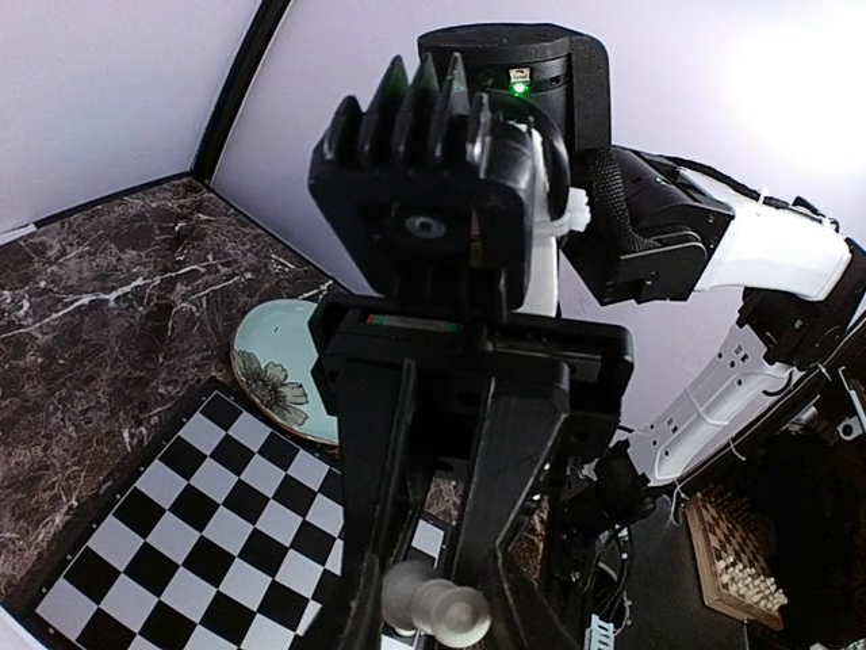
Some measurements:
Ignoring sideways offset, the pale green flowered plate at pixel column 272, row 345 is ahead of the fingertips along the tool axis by 38 cm.
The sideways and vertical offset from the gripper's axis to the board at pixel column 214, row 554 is 16 cm to the left and 19 cm down.
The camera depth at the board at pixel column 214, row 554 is 29 cm.
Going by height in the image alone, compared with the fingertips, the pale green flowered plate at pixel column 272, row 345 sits higher.
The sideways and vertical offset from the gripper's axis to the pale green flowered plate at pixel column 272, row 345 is 17 cm to the left and 13 cm down.
